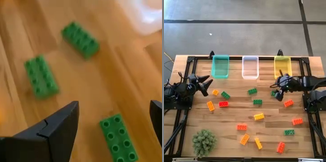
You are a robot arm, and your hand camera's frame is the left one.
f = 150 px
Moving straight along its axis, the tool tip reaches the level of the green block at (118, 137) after 6.0cm.
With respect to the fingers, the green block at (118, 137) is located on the right.
